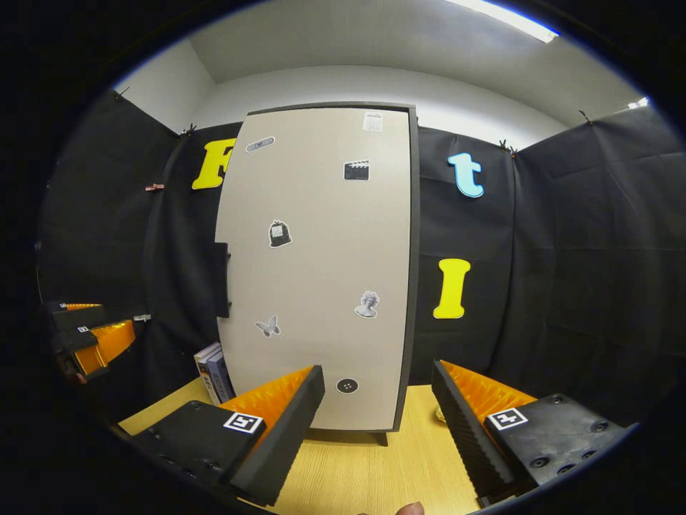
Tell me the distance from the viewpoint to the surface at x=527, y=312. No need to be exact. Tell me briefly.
72 cm from the camera.
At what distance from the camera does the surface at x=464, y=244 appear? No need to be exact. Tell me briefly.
That's 90 cm.
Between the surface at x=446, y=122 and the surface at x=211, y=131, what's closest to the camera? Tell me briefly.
The surface at x=211, y=131, by the look of it.
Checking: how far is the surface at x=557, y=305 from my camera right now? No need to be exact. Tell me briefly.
About 56 cm from the camera.
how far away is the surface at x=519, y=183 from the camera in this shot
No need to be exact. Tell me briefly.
Depth: 84 cm.
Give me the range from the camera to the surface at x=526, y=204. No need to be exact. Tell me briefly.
80 cm from the camera.
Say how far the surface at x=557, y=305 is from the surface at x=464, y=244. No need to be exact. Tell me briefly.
Straight line: 51 cm.
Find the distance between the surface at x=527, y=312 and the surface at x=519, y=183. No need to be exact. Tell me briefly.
The distance is about 72 cm.
